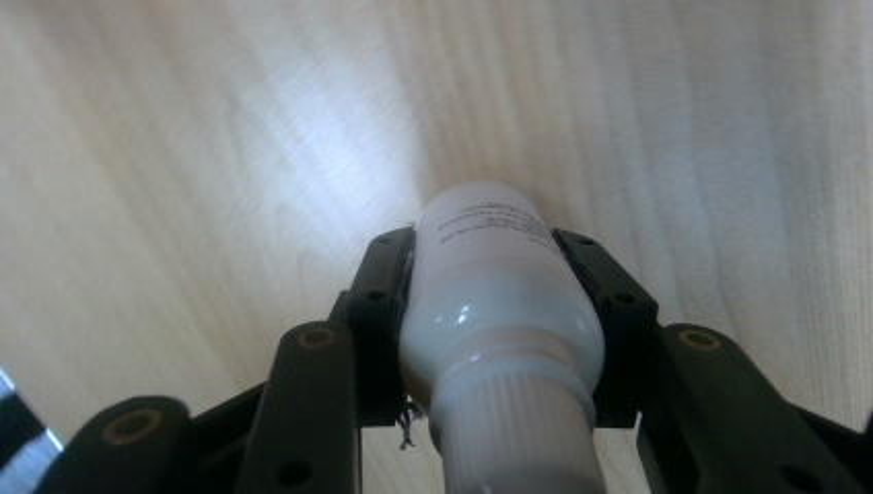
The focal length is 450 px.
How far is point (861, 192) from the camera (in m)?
0.12
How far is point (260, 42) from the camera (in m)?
0.11
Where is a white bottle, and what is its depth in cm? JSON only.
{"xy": [501, 336], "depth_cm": 6.5}
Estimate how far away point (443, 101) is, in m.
0.12
